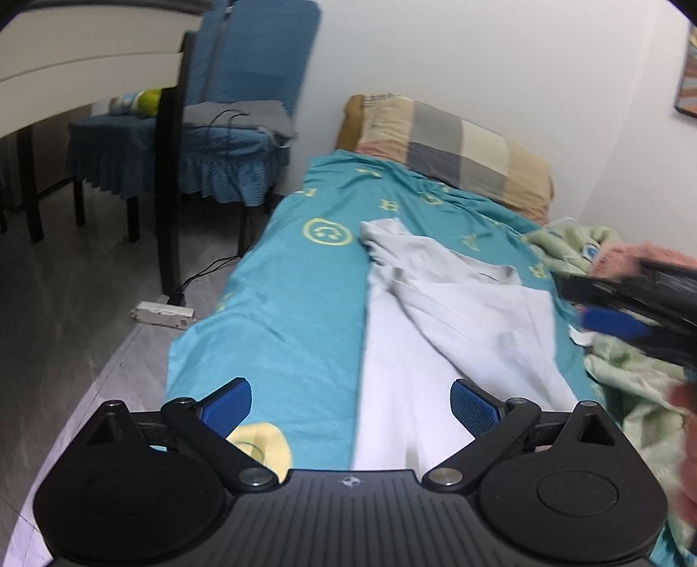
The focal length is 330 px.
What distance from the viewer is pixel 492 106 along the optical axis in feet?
3.316

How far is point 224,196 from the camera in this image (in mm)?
913

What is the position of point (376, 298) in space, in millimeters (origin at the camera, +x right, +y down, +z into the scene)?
(28, -5, 358)

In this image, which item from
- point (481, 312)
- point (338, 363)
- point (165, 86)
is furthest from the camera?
point (165, 86)

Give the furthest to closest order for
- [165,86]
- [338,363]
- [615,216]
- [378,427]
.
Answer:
1. [615,216]
2. [165,86]
3. [338,363]
4. [378,427]

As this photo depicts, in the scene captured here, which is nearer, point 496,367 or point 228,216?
point 496,367

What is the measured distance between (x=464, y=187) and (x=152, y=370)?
3.212 feet

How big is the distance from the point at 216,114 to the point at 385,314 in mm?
893

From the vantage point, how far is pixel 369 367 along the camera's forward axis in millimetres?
290

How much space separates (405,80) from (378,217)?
0.810m

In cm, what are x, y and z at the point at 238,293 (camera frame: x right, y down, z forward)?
(-13.4, -1.1, 37.0)

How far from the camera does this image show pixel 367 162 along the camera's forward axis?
827 millimetres

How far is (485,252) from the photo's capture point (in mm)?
626

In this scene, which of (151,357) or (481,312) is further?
(151,357)

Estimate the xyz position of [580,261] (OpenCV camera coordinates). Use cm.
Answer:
(54.2, -9.8, 62.8)

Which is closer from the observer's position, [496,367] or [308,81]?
[496,367]

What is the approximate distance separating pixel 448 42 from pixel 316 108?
589 mm

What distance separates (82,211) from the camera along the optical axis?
3.041ft

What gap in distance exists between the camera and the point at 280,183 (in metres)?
1.317

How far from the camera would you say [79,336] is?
640 mm

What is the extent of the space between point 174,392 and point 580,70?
1634mm

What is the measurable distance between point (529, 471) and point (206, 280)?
3.325 ft

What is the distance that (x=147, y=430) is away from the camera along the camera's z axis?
3.00 inches
